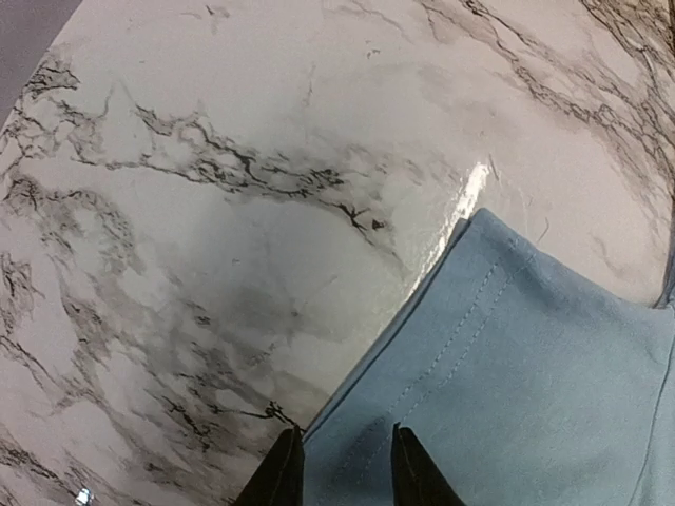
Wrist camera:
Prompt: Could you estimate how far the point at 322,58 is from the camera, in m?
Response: Close to 0.110 metres.

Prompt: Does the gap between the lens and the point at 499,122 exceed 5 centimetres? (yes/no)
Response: yes

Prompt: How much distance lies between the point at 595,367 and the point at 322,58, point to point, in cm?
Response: Around 14.8 centimetres, point to point.

